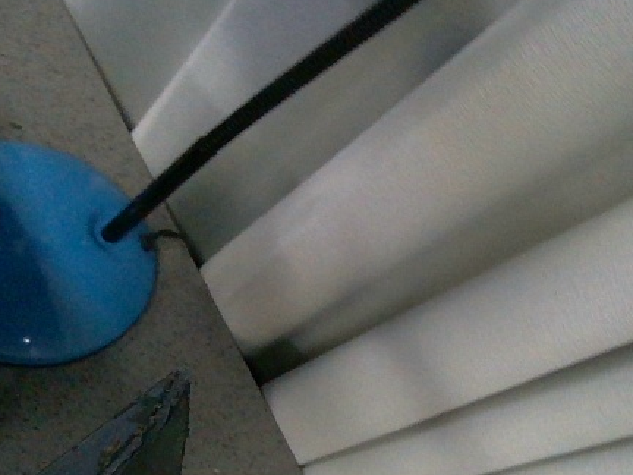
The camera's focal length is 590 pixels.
The surface at (x=78, y=364) lies at roughly 34.5 cm from the camera.
Of the pair the surface at (x=161, y=376) and the surface at (x=614, y=214), the one farther out is the surface at (x=161, y=376).
Of the surface at (x=252, y=332) and the surface at (x=427, y=420), nearest the camera position is the surface at (x=427, y=420).
The estimated depth of the surface at (x=137, y=226) from the camera is 38.5 cm.
The segment joining the surface at (x=137, y=226) and the surface at (x=614, y=214) has a length of 28.2 cm.
